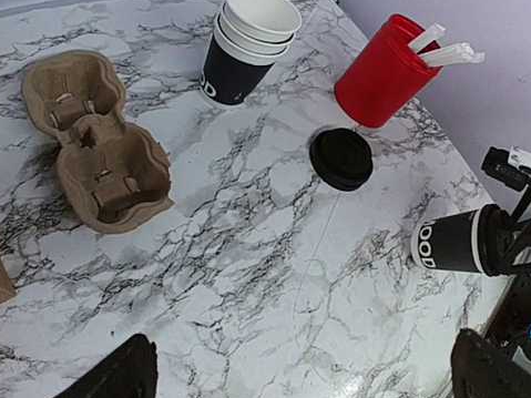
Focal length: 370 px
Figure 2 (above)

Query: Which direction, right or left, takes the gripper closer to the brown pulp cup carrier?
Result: Left
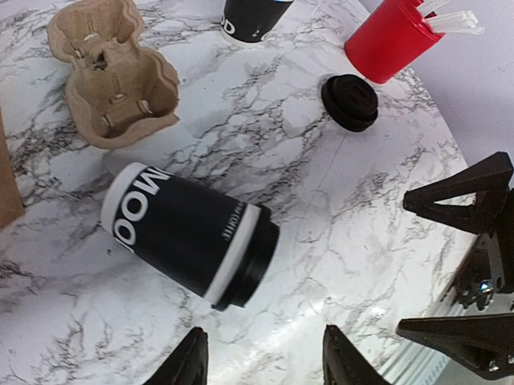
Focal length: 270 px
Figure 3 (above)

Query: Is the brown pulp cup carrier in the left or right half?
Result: Left
